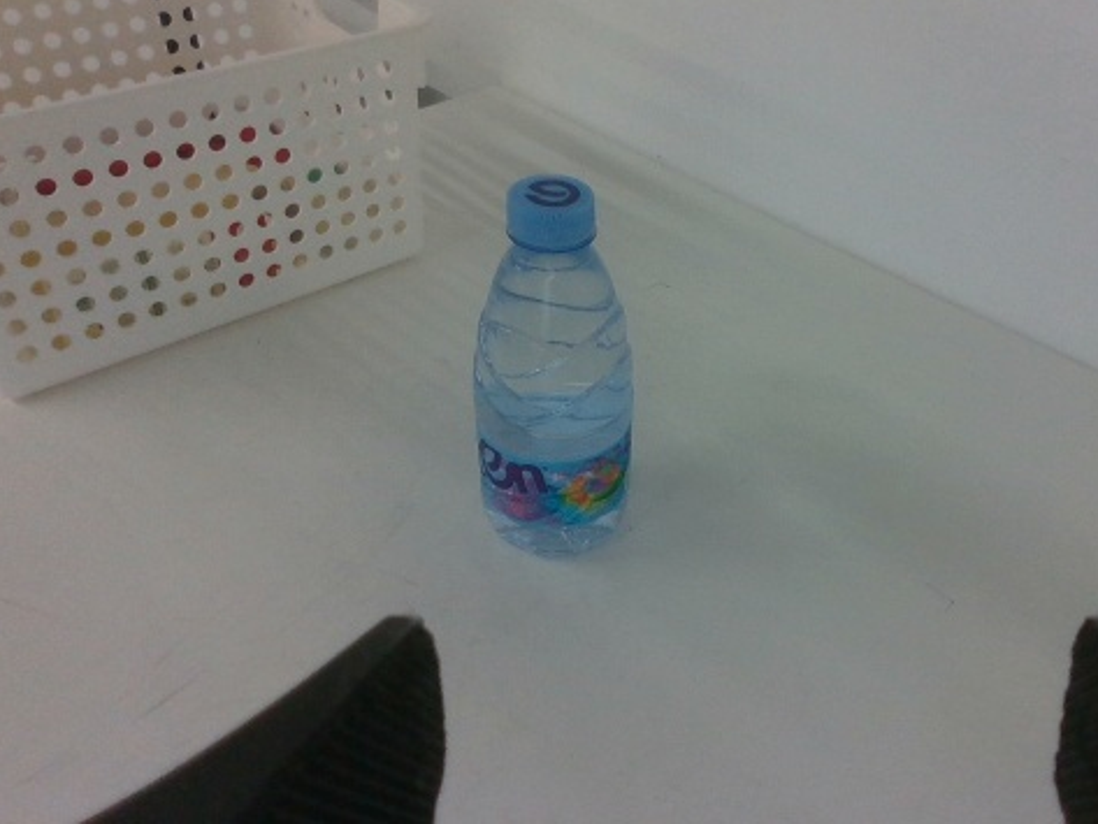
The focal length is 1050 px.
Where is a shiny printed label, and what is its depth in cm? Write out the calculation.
Position in the image: (555, 481)
Edge pixels: (483, 483), (624, 477)
Size in the image = sqrt((624 - 483)**2 + (483 - 477)**2) = 141 px
Real size ~ 5.9 cm
Depth = focal length * real size / size in the image = 1050 * 5.9 / 141 = 43.9 cm
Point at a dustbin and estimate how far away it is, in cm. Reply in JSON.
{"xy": [182, 186], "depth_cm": 50.3}
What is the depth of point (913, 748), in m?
0.397
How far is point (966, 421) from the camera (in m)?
0.560
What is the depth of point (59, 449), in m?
0.487
